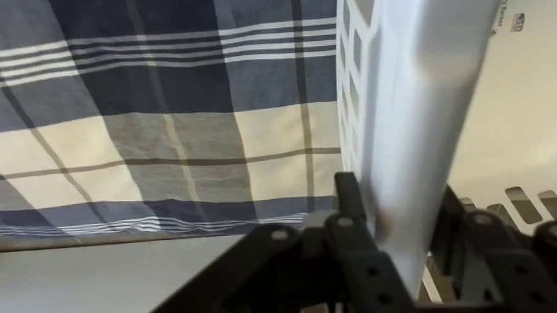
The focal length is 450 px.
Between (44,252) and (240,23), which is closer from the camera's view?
(240,23)

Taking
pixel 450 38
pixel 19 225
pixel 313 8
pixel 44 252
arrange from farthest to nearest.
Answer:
pixel 44 252 → pixel 19 225 → pixel 313 8 → pixel 450 38

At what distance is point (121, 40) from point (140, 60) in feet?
0.090

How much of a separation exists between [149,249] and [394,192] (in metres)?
1.391

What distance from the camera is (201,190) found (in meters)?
0.640

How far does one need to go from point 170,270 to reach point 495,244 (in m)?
1.358

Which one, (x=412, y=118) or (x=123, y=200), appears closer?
(x=412, y=118)

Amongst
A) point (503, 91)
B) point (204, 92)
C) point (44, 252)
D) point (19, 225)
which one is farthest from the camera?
point (44, 252)

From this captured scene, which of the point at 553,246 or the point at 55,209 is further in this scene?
the point at 55,209

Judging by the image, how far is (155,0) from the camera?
0.429m

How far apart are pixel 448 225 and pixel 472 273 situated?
2.3 cm

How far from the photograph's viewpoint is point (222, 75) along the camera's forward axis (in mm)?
492

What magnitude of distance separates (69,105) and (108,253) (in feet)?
3.266

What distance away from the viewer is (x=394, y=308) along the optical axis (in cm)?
8.6

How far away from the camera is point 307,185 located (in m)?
0.626

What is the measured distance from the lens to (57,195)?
655 mm

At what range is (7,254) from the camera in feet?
4.648

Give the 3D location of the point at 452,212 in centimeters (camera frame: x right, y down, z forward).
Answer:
(5.3, 1.7, 13.5)

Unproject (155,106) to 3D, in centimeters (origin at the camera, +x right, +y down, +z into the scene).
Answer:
(-14.0, -5.7, 52.9)

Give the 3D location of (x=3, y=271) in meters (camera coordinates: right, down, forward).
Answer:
(-0.792, 0.331, 1.385)

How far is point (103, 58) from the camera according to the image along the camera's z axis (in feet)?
1.577

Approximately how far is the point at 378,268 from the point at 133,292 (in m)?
1.362

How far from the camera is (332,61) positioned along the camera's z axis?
473 mm
